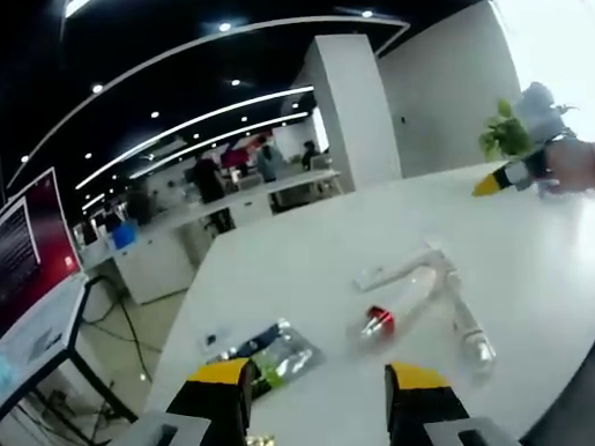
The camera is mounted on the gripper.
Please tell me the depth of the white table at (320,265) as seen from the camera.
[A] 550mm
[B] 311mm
[A] 550mm
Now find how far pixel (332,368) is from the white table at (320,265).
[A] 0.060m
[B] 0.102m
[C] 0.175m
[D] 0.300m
[D] 0.300m
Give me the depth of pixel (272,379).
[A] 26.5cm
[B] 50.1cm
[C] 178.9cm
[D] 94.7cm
[A] 26.5cm
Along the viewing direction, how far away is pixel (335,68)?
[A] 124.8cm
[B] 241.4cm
[B] 241.4cm
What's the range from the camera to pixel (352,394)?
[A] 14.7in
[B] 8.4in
[B] 8.4in
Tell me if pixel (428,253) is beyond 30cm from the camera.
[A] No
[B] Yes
[B] Yes
